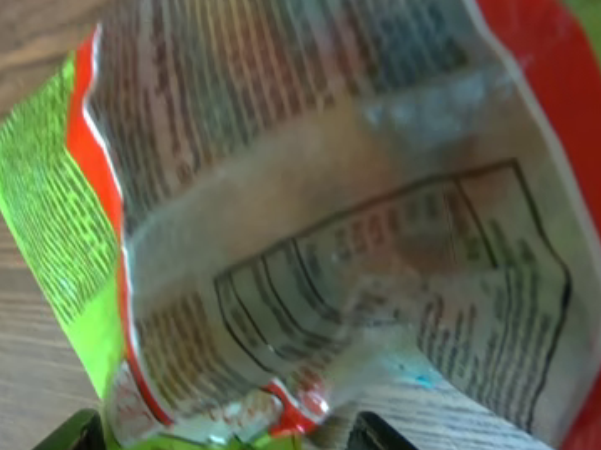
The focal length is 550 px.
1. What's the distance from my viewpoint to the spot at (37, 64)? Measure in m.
0.155
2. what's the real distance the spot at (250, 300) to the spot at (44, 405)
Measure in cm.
16.9
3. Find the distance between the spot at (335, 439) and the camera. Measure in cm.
15.7
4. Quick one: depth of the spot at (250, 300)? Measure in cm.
8.3
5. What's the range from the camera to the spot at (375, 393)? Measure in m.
0.147
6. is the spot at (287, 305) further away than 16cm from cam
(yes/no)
no
